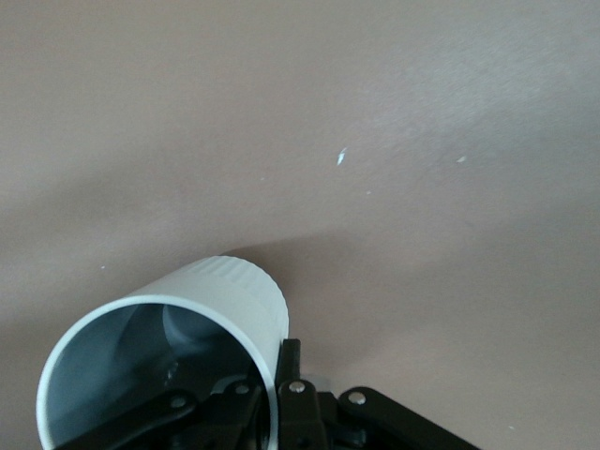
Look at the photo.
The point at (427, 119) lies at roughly 20.9 cm from the camera.
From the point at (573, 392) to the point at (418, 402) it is 9.3 cm.
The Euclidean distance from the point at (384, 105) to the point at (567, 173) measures 11.2 cm.
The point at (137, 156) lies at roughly 22.2 cm from the camera.
